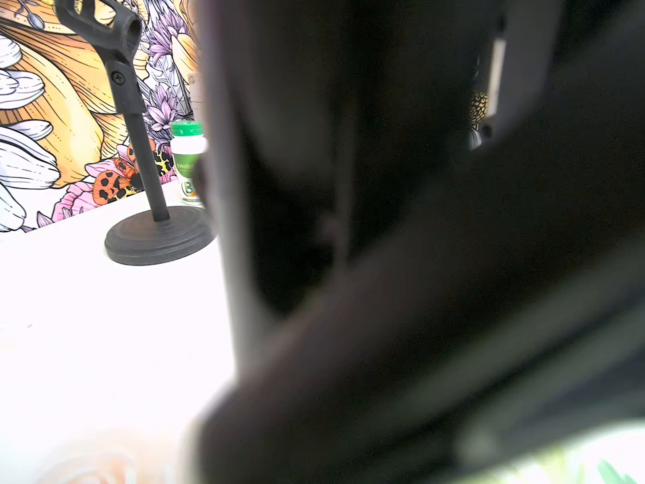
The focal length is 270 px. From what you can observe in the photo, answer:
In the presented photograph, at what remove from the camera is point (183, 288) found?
246 millimetres

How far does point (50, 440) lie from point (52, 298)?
5.21 inches

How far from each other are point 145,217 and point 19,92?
0.21 meters

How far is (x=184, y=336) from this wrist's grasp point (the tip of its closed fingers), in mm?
148

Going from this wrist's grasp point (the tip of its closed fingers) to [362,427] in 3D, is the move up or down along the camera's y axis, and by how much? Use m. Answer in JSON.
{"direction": "up", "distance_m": 0.016}

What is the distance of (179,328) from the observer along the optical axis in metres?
0.21

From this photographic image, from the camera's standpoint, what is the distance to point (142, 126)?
0.28 metres

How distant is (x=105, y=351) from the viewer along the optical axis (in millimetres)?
192

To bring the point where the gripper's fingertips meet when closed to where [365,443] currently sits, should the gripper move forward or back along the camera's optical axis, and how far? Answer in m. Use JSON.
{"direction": "back", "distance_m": 0.045}

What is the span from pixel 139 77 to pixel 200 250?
367 mm

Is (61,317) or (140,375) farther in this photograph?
(61,317)

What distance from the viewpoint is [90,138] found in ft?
1.36

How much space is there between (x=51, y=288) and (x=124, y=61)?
199mm

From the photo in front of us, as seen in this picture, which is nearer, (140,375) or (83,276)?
(140,375)

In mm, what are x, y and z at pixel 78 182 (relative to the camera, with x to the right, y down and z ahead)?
(-359, -83, 410)

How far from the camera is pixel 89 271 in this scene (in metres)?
0.27

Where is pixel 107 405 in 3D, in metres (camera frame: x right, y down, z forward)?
(-0.122, 0.087, 0.162)

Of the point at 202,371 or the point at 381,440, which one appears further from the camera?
the point at 202,371

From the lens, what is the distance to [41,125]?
1.189 ft

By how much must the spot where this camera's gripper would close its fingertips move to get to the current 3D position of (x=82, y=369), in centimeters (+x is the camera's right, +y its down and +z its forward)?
(-15.7, 2.8, 8.5)

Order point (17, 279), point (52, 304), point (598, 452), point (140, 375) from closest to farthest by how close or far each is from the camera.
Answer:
point (598, 452) < point (140, 375) < point (52, 304) < point (17, 279)

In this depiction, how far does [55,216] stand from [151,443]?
0.39 m

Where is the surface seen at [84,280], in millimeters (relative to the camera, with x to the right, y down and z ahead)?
(-215, 33, 255)

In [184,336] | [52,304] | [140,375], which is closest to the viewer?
[140,375]

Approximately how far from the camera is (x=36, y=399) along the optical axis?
16.5 cm

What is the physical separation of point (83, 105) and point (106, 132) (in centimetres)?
4.2

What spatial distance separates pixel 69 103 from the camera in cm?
38.4
